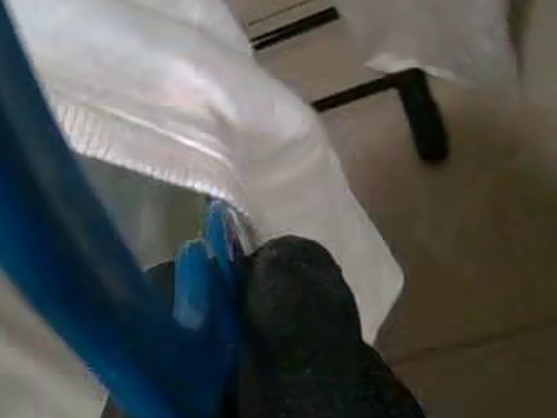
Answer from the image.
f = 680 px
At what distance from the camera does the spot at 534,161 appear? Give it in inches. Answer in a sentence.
The distance from the camera to the spot at 534,161 is 35.5 inches.
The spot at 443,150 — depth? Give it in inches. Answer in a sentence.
The estimated depth of the spot at 443,150 from the camera is 35.9 inches.
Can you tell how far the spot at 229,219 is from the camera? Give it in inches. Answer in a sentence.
Relative to the camera, the spot at 229,219 sits at a depth of 3.9 inches.
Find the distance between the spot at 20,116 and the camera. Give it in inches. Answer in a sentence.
The image puts the spot at 20,116 at a depth of 2.1 inches.
